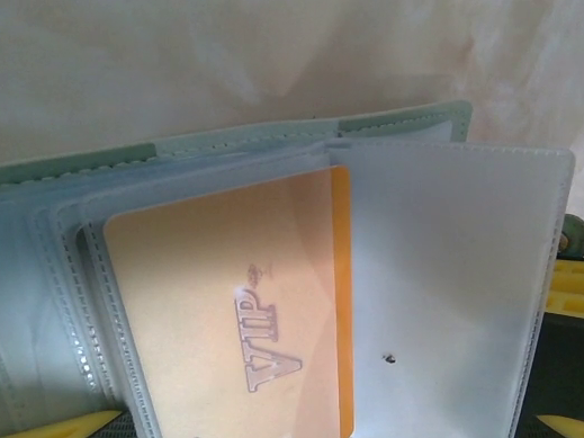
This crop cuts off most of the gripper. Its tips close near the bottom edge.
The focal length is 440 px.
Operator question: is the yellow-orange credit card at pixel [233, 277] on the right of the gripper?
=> Nope.
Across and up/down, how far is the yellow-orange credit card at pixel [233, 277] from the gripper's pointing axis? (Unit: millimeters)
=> 21 mm left, 28 mm up.
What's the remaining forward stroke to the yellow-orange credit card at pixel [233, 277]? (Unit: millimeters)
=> 18 mm.
